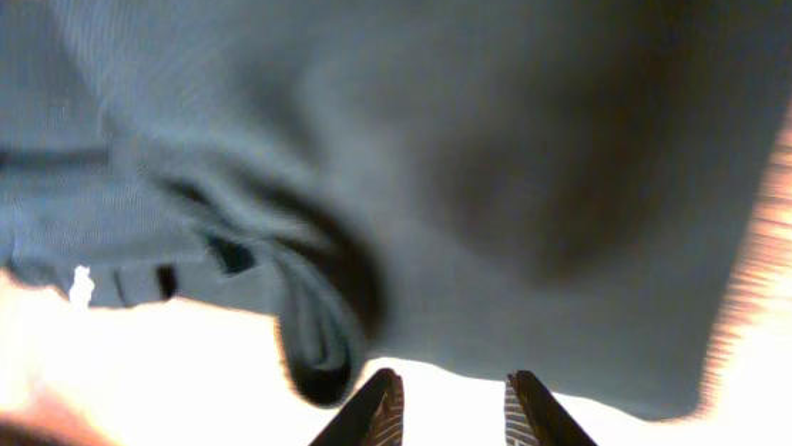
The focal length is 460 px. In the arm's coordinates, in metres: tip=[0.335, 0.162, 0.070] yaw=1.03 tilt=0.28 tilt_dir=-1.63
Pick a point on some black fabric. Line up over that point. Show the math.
Black fabric: at (466, 141)
Going straight down, the gripper lands at: (504, 223)
Gap right in the image ≈ -0.013 m
Gap up in the image ≈ 0.027 m
Image right, in the arm's axes = (cos(yaw), sin(yaw)) = (cos(1.03), sin(1.03)) = (0.515, 0.857)
Image up, in the arm's axes = (-sin(yaw), cos(yaw)) = (-0.857, 0.515)
Move = gap right · image right + gap up · image up = -0.013 · (0.515, 0.857) + 0.027 · (-0.857, 0.515) = (-0.030, 0.003) m
Goal = tip + move = (0.335, 0.162) + (-0.030, 0.003) = (0.305, 0.165) m
Length of the move = √((-0.030)² + 0.003²) = 0.030 m
Lined up already (within 0.02 m)? 0.030 ≥ 0.02, so no
